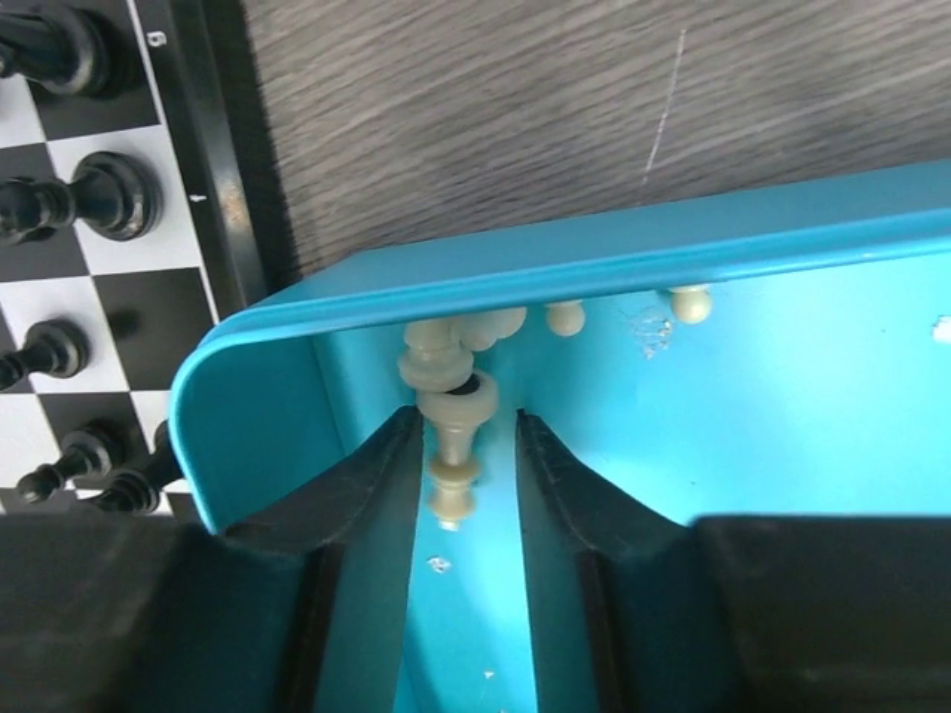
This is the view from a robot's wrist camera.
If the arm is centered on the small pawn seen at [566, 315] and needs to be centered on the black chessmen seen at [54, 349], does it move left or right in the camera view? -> left
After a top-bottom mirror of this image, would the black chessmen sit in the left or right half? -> left
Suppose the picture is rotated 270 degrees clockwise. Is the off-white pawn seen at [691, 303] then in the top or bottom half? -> top
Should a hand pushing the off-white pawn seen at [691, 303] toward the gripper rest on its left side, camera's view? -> no
